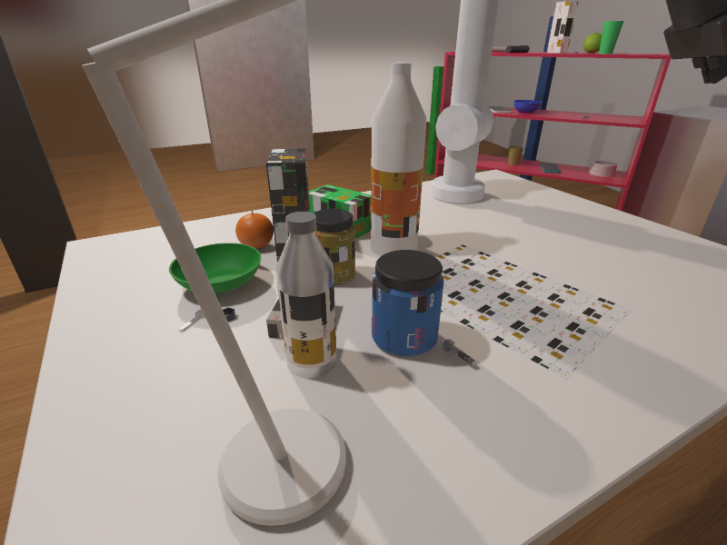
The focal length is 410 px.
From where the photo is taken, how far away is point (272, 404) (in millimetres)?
443

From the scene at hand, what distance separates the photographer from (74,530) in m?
0.329

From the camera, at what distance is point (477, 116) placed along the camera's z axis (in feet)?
2.945

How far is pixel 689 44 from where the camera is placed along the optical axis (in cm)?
67.8

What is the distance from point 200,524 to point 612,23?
1.974m

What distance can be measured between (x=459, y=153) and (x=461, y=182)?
67 millimetres

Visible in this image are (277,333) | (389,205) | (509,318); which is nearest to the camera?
(277,333)

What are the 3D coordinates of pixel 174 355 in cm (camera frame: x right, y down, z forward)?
(-23.4, 10.3, 51.2)

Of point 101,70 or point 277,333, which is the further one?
point 277,333

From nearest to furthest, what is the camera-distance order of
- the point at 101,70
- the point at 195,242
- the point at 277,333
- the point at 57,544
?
the point at 101,70, the point at 57,544, the point at 277,333, the point at 195,242

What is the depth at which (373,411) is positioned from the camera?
1.429 feet

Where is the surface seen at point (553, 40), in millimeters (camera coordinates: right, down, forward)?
(797, -971, 1733)

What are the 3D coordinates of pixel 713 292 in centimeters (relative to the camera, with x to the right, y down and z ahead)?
(54.5, 3.0, 64.4)

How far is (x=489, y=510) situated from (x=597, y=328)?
32.8cm

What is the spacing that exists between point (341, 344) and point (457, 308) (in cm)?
18.5

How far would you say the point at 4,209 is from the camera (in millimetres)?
1695

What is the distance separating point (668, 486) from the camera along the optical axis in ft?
3.471

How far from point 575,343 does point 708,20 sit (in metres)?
0.547

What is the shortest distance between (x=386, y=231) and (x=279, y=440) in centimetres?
43.8

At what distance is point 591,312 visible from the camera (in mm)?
593

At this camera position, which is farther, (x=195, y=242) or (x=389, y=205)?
(x=195, y=242)

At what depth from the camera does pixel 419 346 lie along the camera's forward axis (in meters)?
0.499

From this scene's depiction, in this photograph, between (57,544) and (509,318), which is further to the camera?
(509,318)
